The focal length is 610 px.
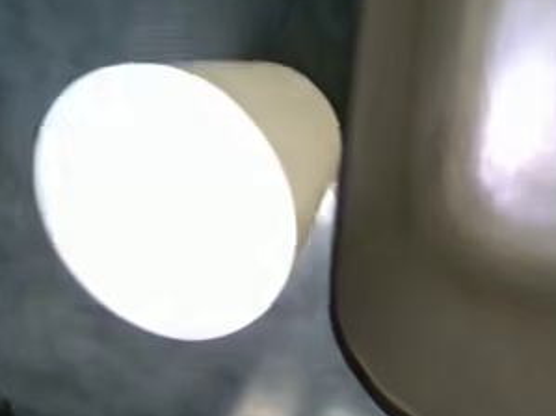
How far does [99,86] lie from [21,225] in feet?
0.578

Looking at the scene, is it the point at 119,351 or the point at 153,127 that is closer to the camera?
the point at 153,127

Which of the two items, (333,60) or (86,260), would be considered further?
(333,60)

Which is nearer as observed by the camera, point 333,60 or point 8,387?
point 333,60

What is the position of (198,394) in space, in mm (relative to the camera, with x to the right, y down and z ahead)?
(-39, 91, 296)

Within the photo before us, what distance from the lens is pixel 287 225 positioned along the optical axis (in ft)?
0.460

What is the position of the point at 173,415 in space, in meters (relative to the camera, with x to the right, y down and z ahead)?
(-0.052, 0.105, 0.307)

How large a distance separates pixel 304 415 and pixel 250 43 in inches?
6.57

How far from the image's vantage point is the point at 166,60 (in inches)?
9.39

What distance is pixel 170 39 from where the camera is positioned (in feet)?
0.774

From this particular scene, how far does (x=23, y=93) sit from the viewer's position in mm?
267

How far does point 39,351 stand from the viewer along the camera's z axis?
12.64 inches

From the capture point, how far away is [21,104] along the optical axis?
269mm

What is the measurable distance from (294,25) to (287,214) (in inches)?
4.06

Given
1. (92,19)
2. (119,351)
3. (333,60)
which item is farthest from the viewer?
(119,351)

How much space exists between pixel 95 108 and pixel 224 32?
0.097 meters

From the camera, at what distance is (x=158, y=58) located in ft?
0.786

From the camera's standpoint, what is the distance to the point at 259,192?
0.457 ft

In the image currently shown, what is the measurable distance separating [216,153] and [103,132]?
0.092 ft

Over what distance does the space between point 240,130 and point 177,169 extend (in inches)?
0.71

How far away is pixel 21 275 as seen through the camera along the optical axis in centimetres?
30.5

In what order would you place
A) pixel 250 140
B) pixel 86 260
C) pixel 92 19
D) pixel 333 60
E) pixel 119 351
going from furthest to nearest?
pixel 119 351 > pixel 92 19 > pixel 333 60 > pixel 86 260 > pixel 250 140

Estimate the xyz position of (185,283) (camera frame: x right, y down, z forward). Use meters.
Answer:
(-0.023, 0.019, 0.152)
